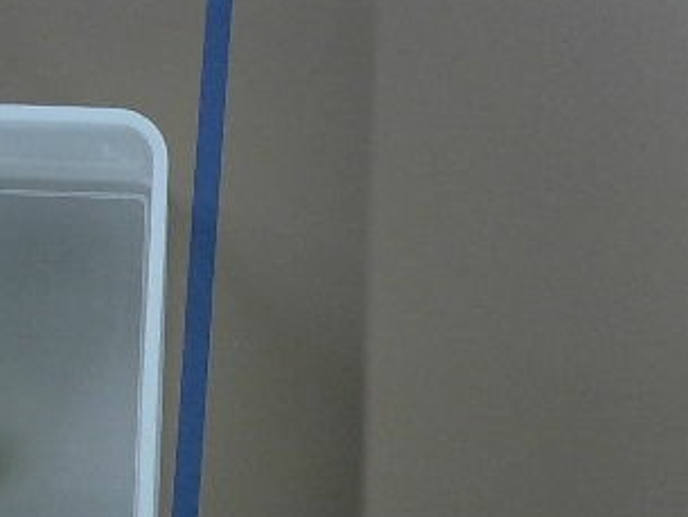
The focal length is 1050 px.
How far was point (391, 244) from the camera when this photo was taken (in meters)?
0.418

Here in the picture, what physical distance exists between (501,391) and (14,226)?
201mm

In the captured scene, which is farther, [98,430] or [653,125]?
[653,125]

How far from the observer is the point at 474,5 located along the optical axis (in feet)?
1.399

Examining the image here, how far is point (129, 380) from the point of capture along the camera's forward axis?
406 millimetres

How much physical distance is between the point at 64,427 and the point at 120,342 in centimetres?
3.9

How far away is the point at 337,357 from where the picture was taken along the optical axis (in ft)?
1.357

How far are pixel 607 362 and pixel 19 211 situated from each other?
240mm

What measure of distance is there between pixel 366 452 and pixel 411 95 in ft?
0.470

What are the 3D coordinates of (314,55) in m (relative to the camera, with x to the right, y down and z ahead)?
(-0.012, -0.081, 0.420)

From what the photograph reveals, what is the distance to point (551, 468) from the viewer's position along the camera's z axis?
1.373 feet

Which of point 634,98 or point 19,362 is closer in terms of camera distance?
point 19,362

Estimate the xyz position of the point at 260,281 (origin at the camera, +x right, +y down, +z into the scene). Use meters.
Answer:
(-0.033, 0.009, 0.413)

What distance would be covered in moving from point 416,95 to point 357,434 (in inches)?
5.39

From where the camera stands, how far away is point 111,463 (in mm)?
404

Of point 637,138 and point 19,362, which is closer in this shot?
point 19,362

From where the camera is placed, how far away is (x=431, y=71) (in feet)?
1.389

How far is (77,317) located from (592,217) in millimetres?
208

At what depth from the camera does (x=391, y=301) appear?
1.367 ft

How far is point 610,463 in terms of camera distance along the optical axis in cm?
42.0

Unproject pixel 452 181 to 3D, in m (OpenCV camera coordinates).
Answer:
(0.044, -0.031, 0.421)
